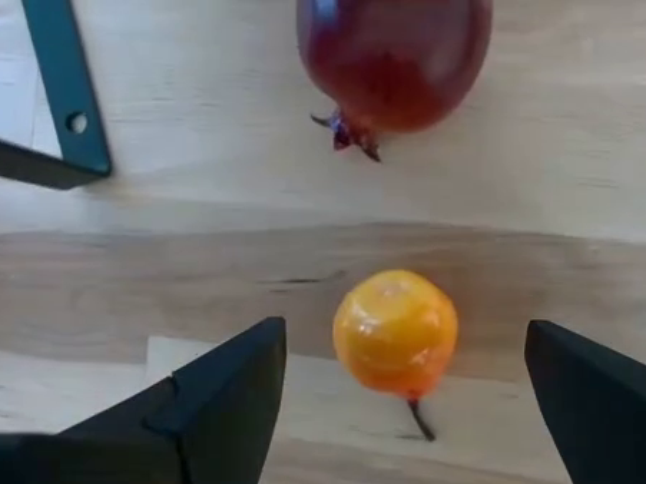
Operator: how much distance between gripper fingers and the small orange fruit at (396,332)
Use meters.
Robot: 0.004 m
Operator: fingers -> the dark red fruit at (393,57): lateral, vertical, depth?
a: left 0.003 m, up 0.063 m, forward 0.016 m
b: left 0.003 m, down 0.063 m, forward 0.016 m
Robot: a: left 0.003 m, up 0.063 m, forward 0.016 m
